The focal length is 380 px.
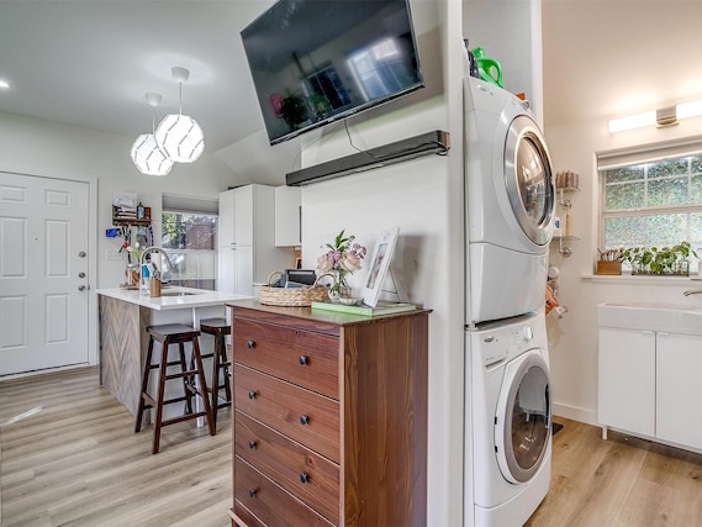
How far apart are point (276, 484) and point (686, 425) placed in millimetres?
2417

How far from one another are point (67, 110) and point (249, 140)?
183 cm

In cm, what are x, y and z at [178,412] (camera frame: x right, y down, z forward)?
(-130, 113, 293)

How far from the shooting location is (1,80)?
3355 mm

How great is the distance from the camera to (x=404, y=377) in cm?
130

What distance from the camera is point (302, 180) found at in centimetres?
178

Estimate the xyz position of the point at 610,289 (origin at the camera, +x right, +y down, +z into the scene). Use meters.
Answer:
(1.88, 0.19, 2.75)

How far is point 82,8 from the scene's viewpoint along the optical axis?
238 cm

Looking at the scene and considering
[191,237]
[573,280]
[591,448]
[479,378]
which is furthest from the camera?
[191,237]

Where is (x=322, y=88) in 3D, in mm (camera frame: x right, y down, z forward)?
(-115, -717, 1575)

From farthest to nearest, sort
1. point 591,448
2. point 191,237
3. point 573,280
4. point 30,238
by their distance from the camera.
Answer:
point 191,237 > point 30,238 > point 573,280 > point 591,448

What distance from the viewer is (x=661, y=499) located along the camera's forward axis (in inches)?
74.7

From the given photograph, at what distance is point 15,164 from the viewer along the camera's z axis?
4.06 m

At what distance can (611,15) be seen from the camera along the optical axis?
201 cm

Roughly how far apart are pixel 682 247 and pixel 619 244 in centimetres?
41

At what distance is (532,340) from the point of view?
5.60 ft

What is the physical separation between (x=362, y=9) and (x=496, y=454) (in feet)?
5.56

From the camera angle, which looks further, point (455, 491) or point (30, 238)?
point (30, 238)

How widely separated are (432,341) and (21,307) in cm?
463

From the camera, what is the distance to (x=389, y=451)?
1.25 m

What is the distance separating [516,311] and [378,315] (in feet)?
2.50

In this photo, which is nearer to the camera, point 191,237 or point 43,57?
point 43,57

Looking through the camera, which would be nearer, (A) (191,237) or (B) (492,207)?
(B) (492,207)
